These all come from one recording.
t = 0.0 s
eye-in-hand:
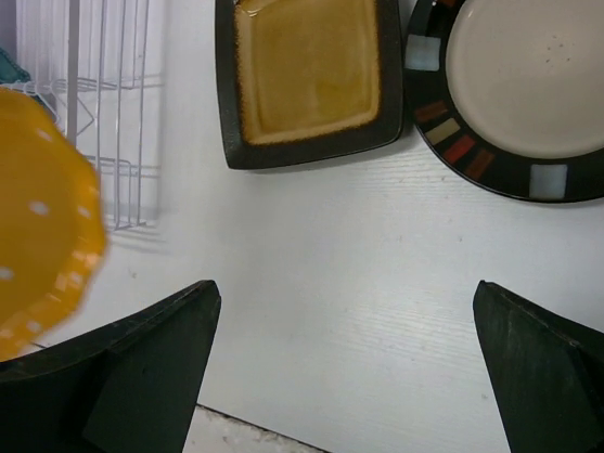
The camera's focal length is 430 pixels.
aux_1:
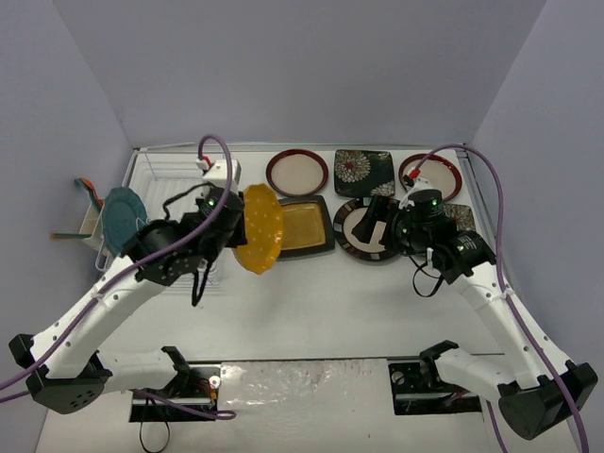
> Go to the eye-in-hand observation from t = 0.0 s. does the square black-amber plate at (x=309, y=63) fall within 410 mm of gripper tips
Yep.
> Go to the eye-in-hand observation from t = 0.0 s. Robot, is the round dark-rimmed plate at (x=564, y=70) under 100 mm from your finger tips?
Nope.
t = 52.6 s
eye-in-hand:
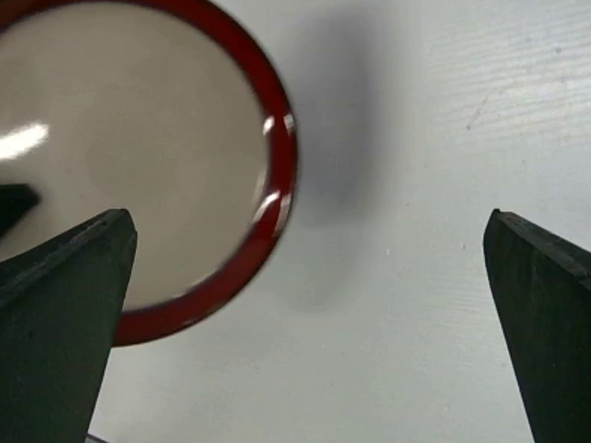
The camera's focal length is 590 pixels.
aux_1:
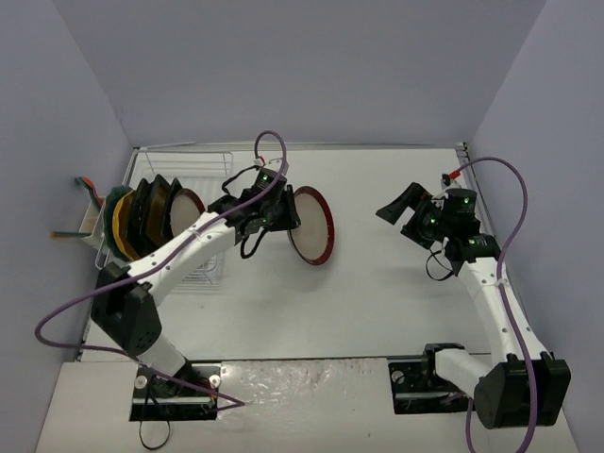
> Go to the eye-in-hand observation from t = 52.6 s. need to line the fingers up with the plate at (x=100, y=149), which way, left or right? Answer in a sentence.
I'm going with left.
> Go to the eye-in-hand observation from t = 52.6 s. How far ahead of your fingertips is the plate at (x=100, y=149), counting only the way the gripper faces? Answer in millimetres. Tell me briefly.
120 mm from the fingertips.
